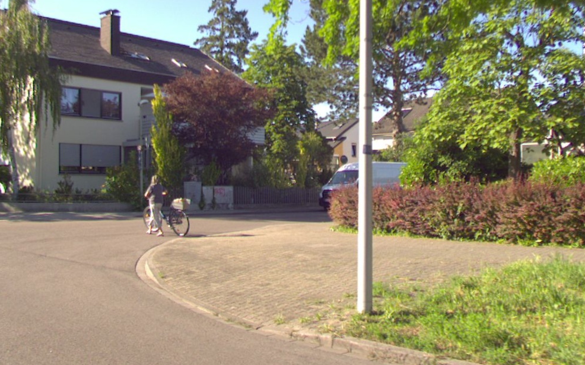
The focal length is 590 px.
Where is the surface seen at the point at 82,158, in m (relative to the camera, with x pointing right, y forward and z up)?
(-10.49, 29.09, 1.18)

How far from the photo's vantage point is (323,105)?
39.3 meters

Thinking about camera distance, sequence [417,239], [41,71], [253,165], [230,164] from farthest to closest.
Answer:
[253,165], [230,164], [41,71], [417,239]

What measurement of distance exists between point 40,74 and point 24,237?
1141 centimetres

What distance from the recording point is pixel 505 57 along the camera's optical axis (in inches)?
664

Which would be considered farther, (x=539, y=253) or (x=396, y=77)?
(x=396, y=77)

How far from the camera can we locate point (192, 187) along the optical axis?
1032 inches

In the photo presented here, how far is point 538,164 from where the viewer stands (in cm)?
1499

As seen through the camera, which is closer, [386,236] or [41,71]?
[386,236]

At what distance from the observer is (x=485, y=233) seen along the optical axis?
1264 cm

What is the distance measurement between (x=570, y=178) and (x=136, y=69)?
24746 millimetres

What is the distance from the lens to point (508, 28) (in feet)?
51.5

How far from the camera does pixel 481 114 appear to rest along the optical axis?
52.6ft

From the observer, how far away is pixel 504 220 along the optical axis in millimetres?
12175

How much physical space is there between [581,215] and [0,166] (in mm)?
27825

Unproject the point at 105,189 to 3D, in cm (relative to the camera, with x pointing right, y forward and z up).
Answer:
(-959, 3000, -36)

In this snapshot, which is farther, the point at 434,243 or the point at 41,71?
the point at 41,71

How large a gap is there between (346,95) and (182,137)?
12711 millimetres

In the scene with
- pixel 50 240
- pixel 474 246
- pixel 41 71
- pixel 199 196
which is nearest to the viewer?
pixel 474 246

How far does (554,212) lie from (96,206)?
18090mm

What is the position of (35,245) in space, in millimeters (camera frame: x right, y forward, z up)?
(-6109, 13837, -1447)

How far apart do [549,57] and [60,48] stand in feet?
80.2

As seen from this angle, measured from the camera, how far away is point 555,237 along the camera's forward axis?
11.7m
